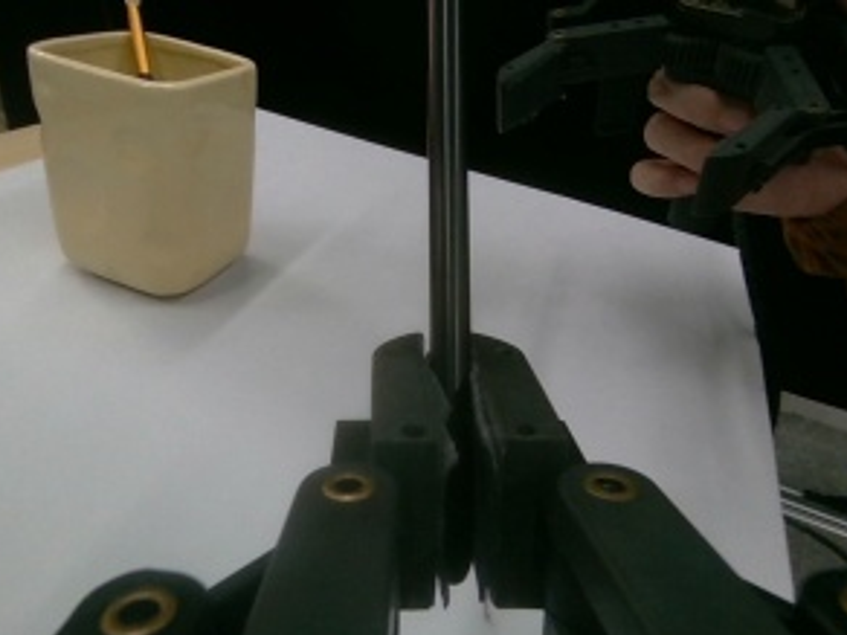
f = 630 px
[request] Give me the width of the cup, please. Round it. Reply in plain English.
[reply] The width of the cup is 10 centimeters.
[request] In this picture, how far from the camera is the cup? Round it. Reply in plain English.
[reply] The cup appears at a camera distance of 27 centimeters.
